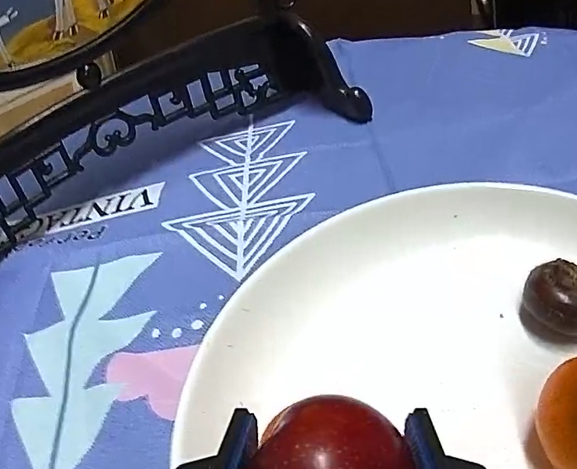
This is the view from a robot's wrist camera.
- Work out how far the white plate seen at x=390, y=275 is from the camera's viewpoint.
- 0.232 m
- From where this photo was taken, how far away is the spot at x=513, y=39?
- 0.498 m
